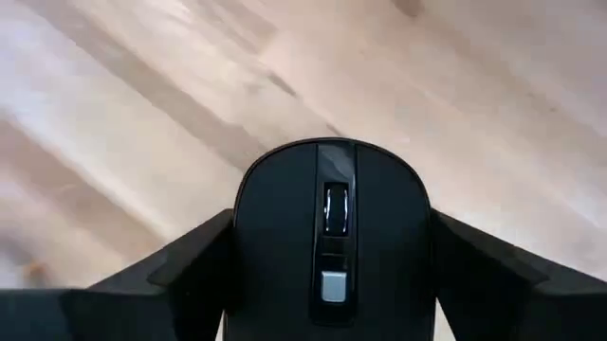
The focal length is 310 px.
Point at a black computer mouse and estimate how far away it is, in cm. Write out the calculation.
Pixel: (332, 227)
Edges: (235, 239), (430, 239)
Apparent size = 430 - 235 = 195 px
Physical size ≈ 6.1 cm
Distance = focal length × physical size / apparent size = 310 × 6.1 / 195 = 9.7 cm
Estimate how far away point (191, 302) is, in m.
0.069
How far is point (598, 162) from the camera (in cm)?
17.5
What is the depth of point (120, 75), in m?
0.207
